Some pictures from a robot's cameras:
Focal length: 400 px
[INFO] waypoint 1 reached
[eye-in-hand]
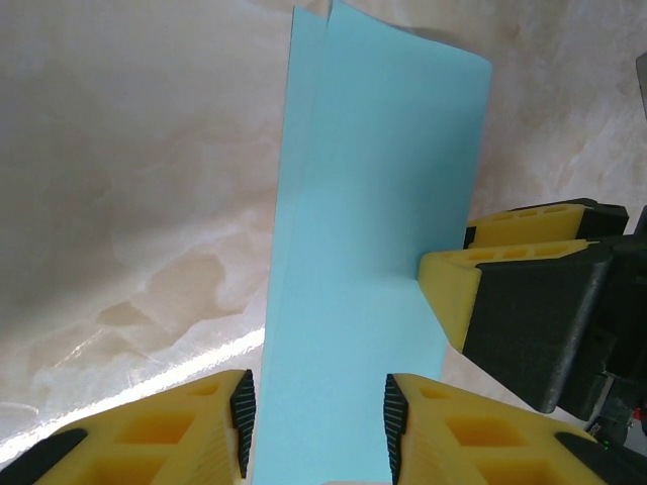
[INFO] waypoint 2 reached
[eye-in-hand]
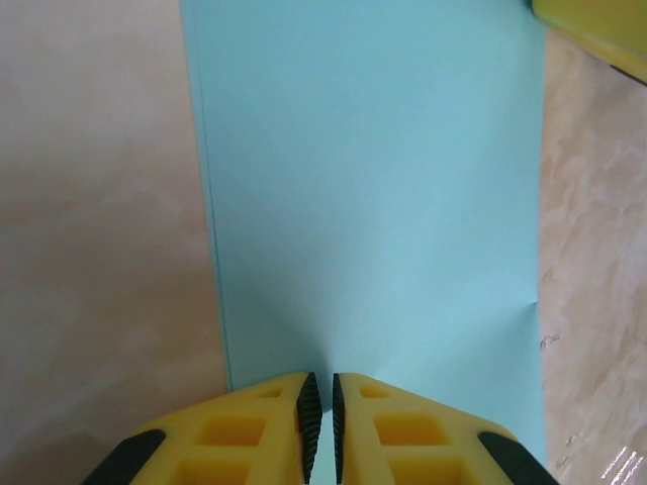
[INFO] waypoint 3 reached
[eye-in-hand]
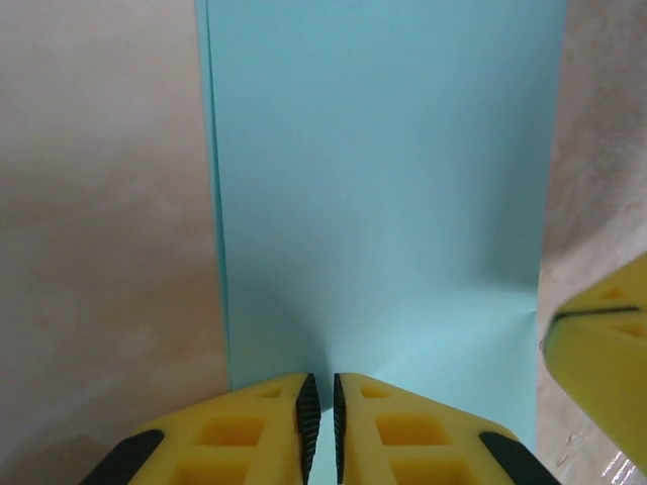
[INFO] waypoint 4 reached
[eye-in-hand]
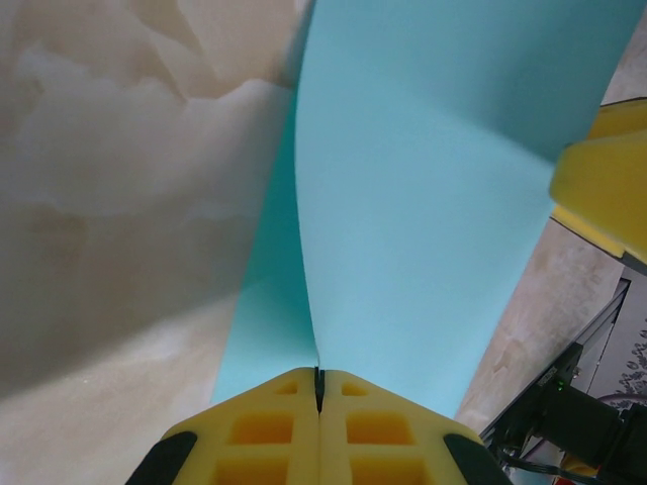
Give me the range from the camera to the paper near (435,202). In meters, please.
0.134 m or so.
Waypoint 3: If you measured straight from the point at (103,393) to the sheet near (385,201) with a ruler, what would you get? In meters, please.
It comes to 0.068 m.
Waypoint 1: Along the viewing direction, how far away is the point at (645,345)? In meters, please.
Around 0.121 m.
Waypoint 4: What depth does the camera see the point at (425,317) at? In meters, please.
0.145 m, roughly.
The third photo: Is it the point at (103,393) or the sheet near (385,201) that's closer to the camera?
Looks like the point at (103,393).
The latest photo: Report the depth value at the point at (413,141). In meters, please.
It's about 0.122 m away.
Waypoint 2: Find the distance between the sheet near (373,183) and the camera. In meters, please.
Roughly 0.089 m from the viewpoint.
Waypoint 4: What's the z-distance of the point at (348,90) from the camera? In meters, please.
The depth is 0.111 m.
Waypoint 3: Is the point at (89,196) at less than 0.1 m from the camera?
yes
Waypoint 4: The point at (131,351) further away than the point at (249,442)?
yes
